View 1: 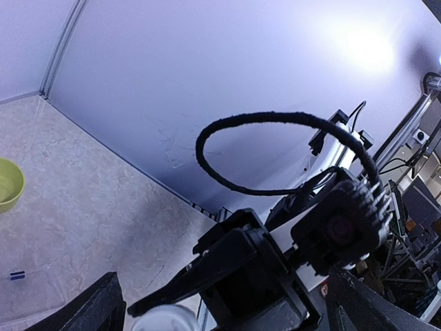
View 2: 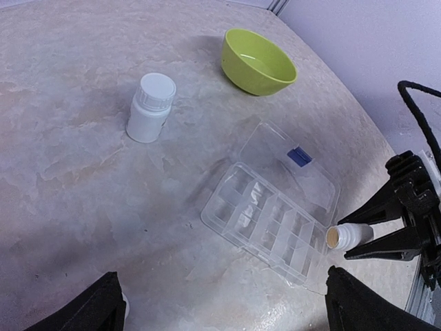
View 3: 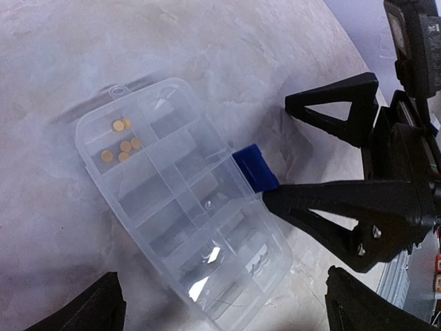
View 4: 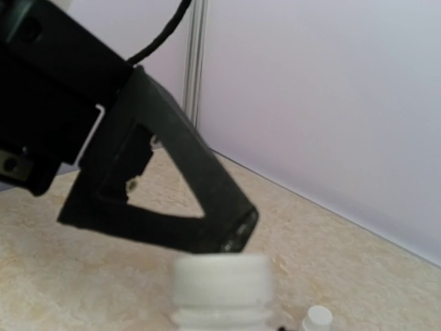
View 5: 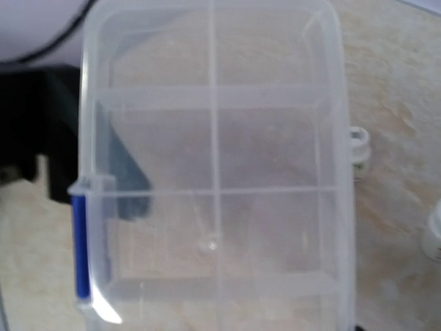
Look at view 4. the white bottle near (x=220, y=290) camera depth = 7.4 cm
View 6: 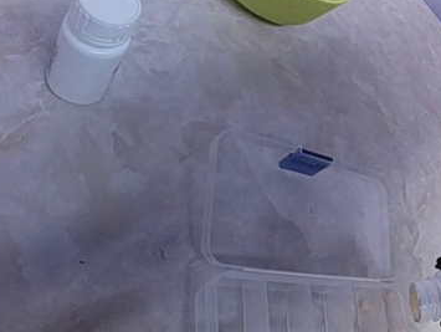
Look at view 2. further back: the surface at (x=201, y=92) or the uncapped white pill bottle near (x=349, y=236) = The surface at (x=201, y=92)
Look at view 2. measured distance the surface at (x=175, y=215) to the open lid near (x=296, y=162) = 16.5 cm
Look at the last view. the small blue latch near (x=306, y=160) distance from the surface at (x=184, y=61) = 9.3 cm
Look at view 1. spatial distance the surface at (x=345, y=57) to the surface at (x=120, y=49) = 63.5 cm
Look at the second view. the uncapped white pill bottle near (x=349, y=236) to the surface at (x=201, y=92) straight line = 22.5 cm
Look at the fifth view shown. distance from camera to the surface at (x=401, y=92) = 38.2 cm
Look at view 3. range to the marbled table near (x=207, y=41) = 16.9 cm
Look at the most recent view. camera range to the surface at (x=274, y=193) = 24.2 cm
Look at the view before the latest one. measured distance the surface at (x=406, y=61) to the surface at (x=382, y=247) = 25.9 cm
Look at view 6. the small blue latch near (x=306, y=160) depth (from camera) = 24.9 cm
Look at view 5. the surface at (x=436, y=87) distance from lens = 37.1 cm
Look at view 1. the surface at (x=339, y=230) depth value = 10.0 cm
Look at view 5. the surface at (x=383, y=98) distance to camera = 38.5 cm
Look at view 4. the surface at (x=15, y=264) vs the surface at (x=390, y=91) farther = The surface at (x=390, y=91)
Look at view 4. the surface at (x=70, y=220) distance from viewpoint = 12.9 cm
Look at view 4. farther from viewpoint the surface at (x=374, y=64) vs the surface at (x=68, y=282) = The surface at (x=374, y=64)
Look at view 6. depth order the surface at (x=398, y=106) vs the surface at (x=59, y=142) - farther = The surface at (x=398, y=106)
